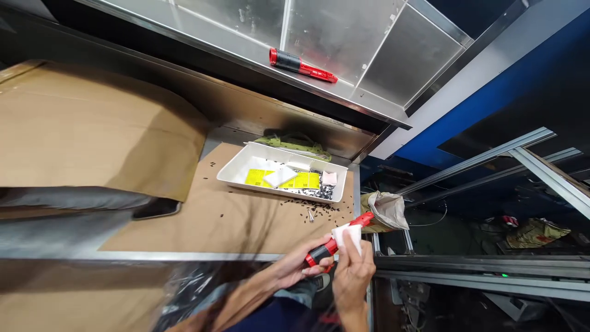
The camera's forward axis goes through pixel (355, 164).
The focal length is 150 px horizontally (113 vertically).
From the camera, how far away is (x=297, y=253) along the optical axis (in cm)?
24.5

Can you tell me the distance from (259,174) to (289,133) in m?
0.250

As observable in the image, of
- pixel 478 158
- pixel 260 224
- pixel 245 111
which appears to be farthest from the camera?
pixel 478 158

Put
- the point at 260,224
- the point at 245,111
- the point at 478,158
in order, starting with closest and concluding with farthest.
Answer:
the point at 260,224 < the point at 245,111 < the point at 478,158

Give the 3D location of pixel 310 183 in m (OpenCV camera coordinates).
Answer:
(-0.178, 0.100, 0.593)

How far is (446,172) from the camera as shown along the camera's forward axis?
82.6cm

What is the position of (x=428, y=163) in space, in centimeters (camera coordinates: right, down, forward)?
(43.7, -1.5, 90.0)

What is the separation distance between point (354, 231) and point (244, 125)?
2.288 ft

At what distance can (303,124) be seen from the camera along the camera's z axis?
0.616m

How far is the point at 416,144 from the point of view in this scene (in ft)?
2.406

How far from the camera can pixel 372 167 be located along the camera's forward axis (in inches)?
62.08

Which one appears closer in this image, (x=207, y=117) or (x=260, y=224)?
(x=260, y=224)

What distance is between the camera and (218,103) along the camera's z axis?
0.549 m

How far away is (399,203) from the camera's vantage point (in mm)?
1064

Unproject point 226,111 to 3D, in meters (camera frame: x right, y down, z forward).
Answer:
(-0.493, -0.269, 0.576)

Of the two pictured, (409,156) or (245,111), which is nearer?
(245,111)

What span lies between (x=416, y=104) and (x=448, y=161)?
0.585 meters

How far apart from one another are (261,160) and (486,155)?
96.5 centimetres

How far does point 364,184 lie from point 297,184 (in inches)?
37.21

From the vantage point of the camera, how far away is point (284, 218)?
48.3cm

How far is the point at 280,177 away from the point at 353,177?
1.042 feet

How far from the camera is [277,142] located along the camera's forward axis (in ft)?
1.747
